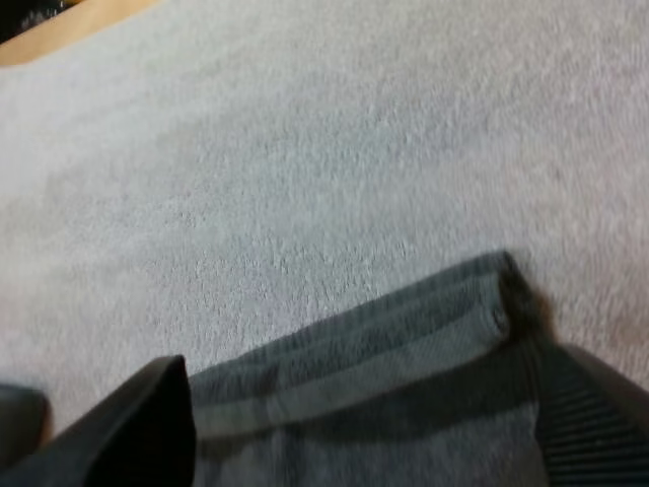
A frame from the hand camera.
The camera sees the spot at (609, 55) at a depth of twenty-nine centimetres.
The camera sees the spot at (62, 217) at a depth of fifty-four centimetres.
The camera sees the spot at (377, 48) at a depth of thirty-eight centimetres.
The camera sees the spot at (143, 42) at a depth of fifty-three centimetres.
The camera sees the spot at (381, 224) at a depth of thirty-five centimetres.
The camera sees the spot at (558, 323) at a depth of twenty-eight centimetres.
